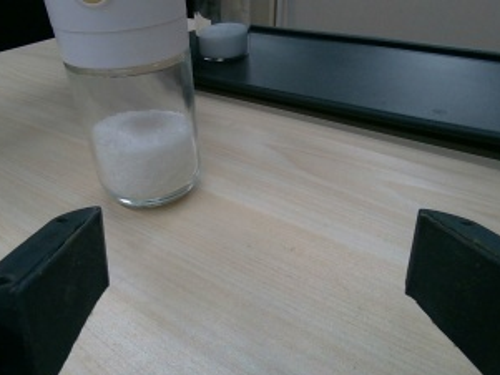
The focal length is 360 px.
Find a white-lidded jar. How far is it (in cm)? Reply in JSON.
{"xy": [120, 37], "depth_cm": 14.2}
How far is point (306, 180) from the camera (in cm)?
22.5
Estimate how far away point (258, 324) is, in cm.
14.7
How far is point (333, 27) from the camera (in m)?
1.624
